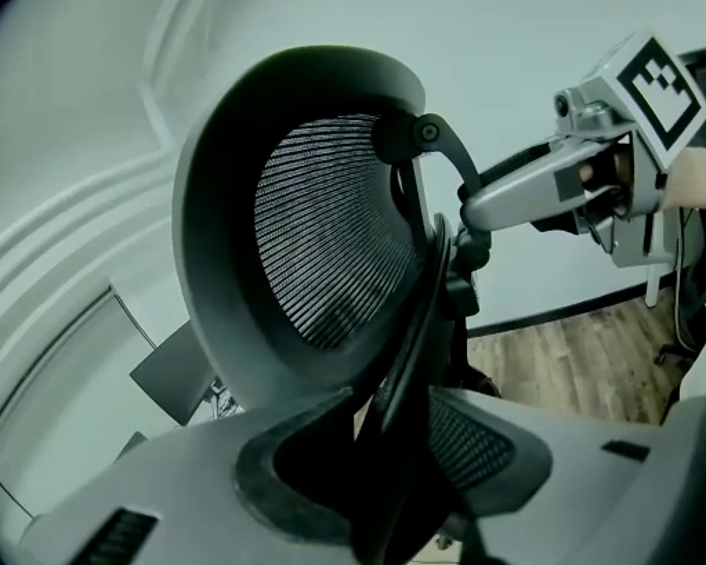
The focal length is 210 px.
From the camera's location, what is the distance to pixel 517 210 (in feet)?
0.336

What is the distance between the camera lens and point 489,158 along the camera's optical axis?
66.3 centimetres

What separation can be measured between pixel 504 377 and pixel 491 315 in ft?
1.287

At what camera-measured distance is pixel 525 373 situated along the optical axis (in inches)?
32.50

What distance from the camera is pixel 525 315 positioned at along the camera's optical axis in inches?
38.91

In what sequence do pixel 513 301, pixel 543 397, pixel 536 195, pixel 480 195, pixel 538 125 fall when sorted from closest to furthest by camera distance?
pixel 536 195 → pixel 480 195 → pixel 538 125 → pixel 543 397 → pixel 513 301

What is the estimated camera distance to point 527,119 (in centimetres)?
50.1

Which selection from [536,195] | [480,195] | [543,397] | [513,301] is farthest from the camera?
[513,301]

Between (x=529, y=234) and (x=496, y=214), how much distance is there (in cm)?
99.9

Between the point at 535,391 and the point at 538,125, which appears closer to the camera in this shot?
the point at 538,125

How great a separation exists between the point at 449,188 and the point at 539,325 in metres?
1.000

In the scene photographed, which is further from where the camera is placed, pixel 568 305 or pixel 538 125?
pixel 568 305

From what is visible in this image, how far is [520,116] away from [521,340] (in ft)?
3.873

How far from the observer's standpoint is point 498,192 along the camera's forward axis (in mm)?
106

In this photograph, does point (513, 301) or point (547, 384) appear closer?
point (547, 384)

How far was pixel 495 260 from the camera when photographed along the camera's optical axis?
0.923m

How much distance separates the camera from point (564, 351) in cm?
73.3

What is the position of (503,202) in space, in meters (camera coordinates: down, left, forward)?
(-0.053, -0.095, 0.107)

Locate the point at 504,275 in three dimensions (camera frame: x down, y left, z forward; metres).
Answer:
(-0.039, -0.812, 0.937)

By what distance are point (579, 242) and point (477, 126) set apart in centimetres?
73.7

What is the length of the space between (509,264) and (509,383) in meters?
0.651

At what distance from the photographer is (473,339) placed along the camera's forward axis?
1249mm

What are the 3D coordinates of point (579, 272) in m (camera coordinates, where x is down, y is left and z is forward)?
(-0.054, -1.164, 0.703)
